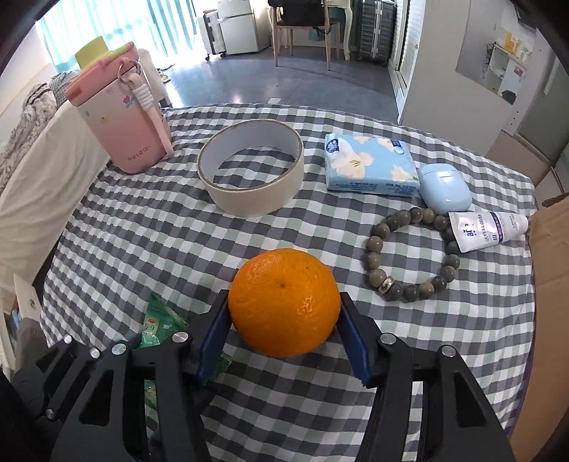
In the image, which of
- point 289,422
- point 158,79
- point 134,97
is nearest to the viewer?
point 289,422

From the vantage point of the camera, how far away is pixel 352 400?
0.096m

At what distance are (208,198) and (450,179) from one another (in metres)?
0.200

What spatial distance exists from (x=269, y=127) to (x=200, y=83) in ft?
6.293

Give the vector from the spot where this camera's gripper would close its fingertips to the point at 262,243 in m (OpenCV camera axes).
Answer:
(-0.016, -0.034, 0.017)

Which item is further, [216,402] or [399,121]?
[399,121]

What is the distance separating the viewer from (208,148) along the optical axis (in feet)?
0.524

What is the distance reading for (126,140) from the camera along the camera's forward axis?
0.159m

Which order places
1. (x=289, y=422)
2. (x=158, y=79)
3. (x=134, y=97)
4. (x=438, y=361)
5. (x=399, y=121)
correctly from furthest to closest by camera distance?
(x=158, y=79), (x=399, y=121), (x=134, y=97), (x=289, y=422), (x=438, y=361)

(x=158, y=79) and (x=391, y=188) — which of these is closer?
(x=391, y=188)

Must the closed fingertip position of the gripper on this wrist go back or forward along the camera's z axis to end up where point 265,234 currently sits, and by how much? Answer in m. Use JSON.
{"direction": "forward", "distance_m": 0.019}

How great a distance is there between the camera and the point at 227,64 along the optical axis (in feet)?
5.266

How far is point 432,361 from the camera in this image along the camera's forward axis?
6.0cm

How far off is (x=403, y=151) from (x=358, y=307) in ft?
0.418

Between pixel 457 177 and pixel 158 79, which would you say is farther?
pixel 158 79

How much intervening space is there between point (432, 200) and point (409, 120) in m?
1.110

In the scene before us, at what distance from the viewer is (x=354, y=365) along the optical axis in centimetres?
7.6

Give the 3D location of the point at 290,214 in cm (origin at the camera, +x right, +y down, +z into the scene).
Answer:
(0.4, -1.7, 15.4)

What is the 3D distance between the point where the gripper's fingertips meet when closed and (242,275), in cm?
4.1

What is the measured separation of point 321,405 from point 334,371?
2.2 centimetres

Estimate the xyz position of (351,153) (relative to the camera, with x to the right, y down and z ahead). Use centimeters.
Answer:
(5.0, -6.4, 15.0)

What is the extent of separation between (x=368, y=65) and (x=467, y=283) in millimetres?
2121

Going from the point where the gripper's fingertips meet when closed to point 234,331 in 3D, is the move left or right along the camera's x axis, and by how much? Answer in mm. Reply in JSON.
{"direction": "left", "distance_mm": 31}

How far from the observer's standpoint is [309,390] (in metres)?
0.102

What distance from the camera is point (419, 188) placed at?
14.1 centimetres

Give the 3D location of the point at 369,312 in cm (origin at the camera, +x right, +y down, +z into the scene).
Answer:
(5.1, 4.4, 12.0)

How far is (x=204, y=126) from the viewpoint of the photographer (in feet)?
0.712
